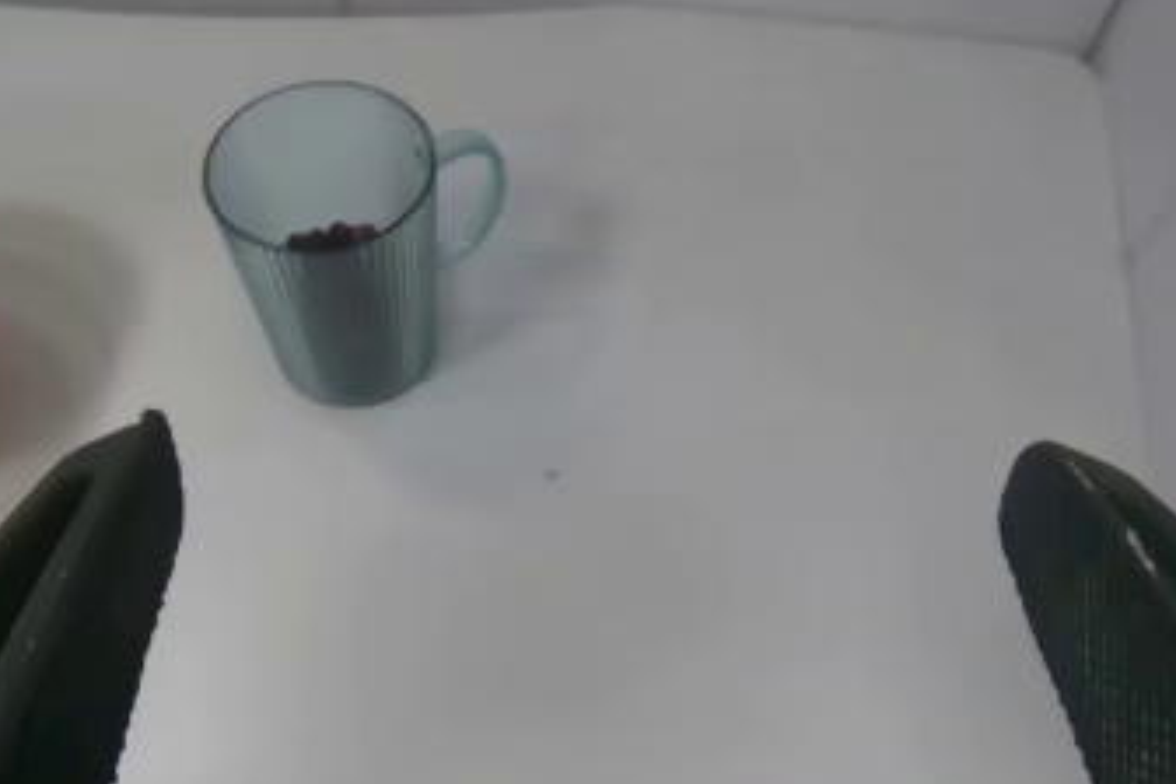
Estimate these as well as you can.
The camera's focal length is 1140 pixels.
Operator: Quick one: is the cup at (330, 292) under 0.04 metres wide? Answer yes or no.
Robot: No.
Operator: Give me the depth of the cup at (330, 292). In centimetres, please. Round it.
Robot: 40
